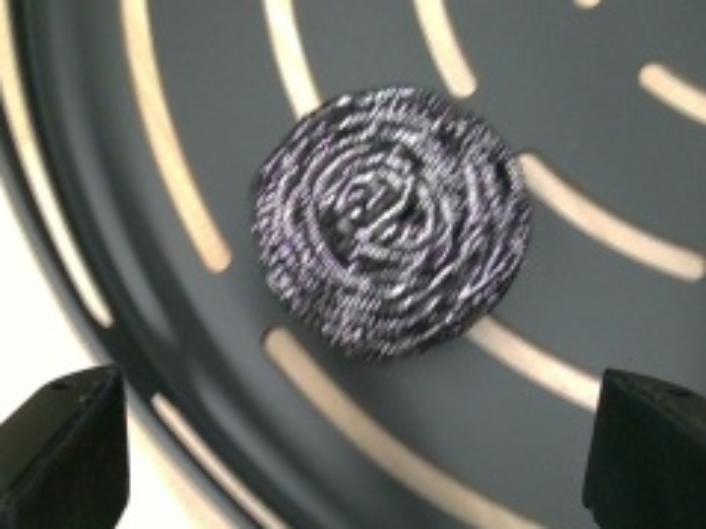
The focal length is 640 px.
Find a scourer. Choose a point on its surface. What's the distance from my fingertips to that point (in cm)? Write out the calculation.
Where the fingertips would meet: pixel (345, 391), depth ≈ 11.2 cm
Scourer: pixel (391, 223), depth ≈ 13.5 cm
Forward = object depth - fingertip depth = 13.5 - 11.2 = 2.3 cm
Right of the fingertips ≈ 1.2 cm
Down from the fingertips ≈ -3.4 cm
Total distance = √(forward² + right² + down²) = √(2.3² + 1.2² + (-3.4)²) = 4.3 cm
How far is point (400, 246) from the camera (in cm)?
13.5
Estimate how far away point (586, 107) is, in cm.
16.9
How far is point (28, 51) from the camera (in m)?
0.179
